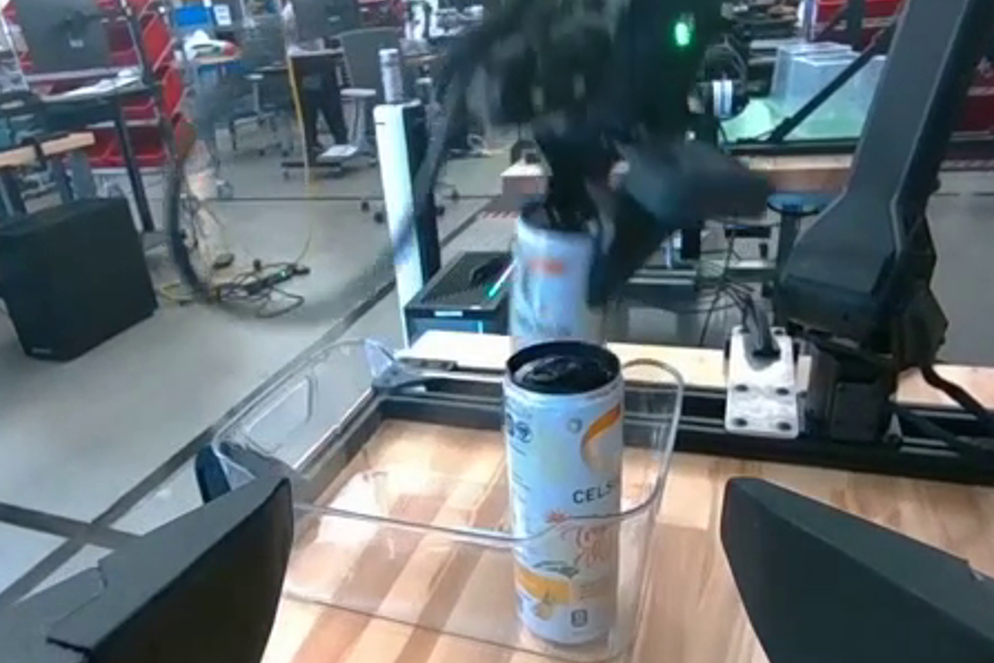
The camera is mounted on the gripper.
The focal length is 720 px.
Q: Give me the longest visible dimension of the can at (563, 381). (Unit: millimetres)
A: 161 millimetres
